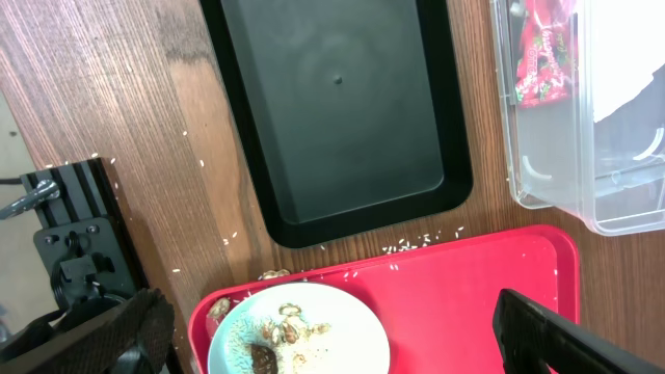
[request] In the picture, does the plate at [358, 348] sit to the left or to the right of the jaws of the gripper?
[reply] Right
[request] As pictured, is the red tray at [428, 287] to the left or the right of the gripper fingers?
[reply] Right
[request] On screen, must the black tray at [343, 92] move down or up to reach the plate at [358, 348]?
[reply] Down
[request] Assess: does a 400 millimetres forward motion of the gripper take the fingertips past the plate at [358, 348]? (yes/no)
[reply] Yes
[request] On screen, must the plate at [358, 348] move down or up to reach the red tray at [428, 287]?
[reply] Up
